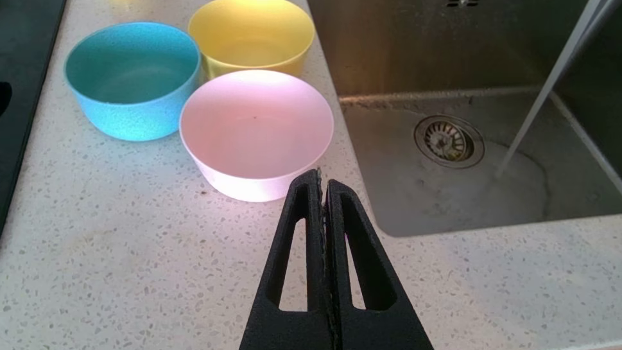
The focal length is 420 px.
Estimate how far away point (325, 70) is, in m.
0.449
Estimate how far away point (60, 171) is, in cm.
35.5
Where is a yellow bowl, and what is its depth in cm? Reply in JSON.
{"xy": [250, 32], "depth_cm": 45.0}
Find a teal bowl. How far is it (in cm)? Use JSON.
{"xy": [133, 77], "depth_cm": 40.8}
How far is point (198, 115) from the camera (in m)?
0.343
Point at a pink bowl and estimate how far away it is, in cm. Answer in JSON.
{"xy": [257, 131], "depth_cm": 37.3}
